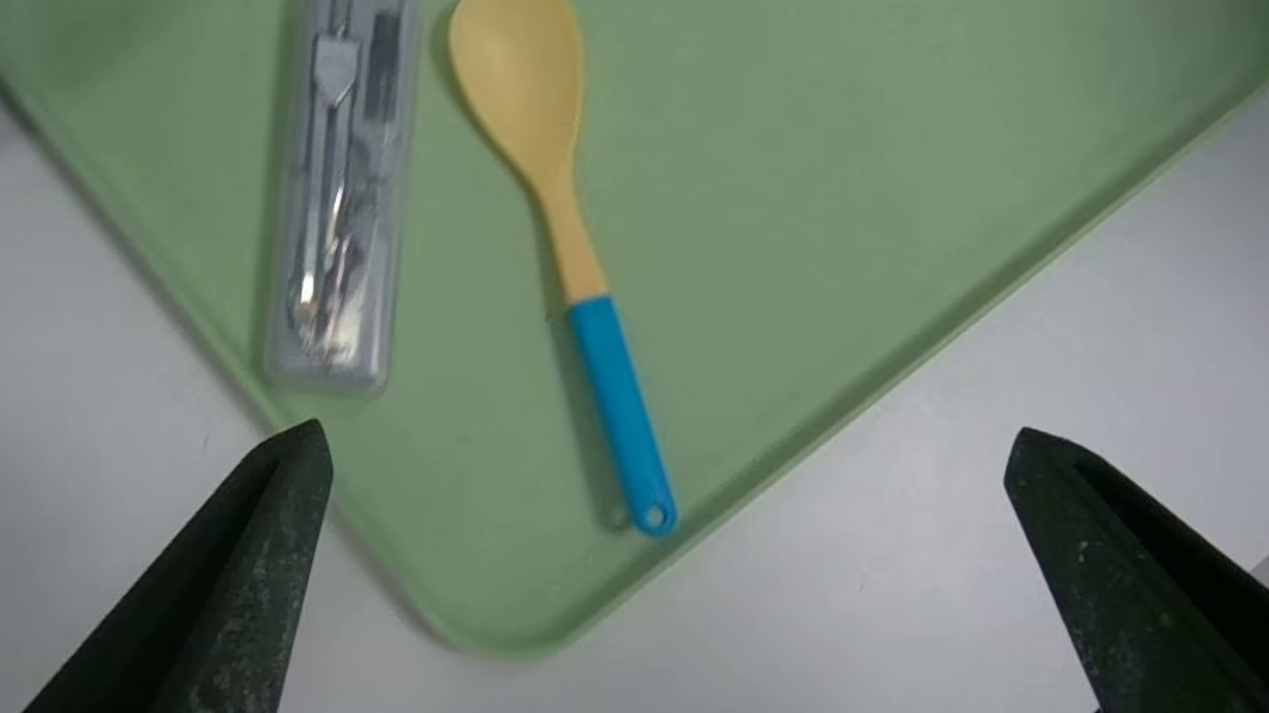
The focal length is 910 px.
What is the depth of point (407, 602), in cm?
28.9
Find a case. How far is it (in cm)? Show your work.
Position in the image: (340, 199)
Endpoints: (281, 178), (402, 189)
Size in the image = √((402 - 281)² + (189 - 178)²) = 121 px
Real size ≈ 3.6 cm
Depth = focal length · real size / size in the image = 910 · 3.6 / 121 = 27.1 cm
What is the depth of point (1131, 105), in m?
0.327
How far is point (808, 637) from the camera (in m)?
0.308
